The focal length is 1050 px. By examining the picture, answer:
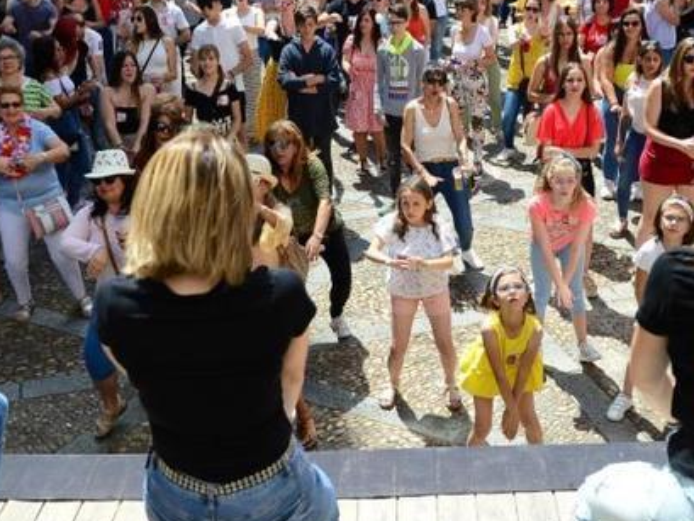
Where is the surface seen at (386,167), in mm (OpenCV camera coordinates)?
(385, -911, 10172)

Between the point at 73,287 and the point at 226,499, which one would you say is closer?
the point at 226,499

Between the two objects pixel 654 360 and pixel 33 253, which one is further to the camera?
pixel 33 253

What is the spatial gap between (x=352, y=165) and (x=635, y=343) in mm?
8076

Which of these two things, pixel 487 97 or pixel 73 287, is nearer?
pixel 73 287

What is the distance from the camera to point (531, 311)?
5.16m

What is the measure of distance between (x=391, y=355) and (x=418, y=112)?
213 cm

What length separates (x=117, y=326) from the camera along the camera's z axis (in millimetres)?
2415

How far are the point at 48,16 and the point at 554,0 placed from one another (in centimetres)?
498

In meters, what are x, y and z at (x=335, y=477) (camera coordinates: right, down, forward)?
(-0.04, 0.81, 3.99)

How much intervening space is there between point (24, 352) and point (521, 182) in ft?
15.6

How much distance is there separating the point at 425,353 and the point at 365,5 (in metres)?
4.21

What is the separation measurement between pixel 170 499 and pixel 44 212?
5052 millimetres

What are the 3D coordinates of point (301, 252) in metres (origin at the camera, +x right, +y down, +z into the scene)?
(-0.25, -0.05, 5.88)

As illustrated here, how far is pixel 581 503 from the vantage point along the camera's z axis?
2571 millimetres

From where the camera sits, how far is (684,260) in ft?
7.34

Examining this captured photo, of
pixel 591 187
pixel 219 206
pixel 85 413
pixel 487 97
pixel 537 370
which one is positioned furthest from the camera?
pixel 487 97

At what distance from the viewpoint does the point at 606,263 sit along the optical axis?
26.0ft

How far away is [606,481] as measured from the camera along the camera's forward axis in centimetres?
249

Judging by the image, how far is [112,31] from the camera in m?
10.5

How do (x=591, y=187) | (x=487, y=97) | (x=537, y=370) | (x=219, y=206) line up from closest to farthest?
(x=219, y=206) < (x=537, y=370) < (x=591, y=187) < (x=487, y=97)

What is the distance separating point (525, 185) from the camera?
31.5 ft

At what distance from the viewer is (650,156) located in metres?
7.06
